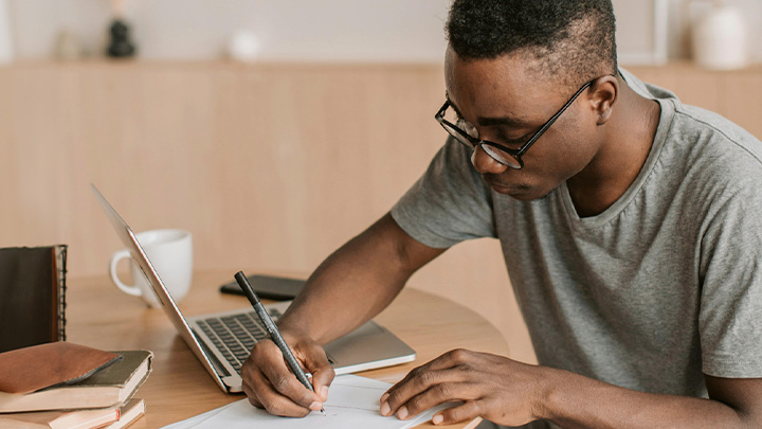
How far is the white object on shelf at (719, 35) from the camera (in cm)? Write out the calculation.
Endpoints: (719, 0), (719, 70)
Actual span ≈ 21.1 cm
Apparent span = 70 − 0 = 70 px
Focal length ≈ 790 px
Depth = focal length × actual span ÷ apparent span = 790 × 21.1 ÷ 70 = 238.1 cm
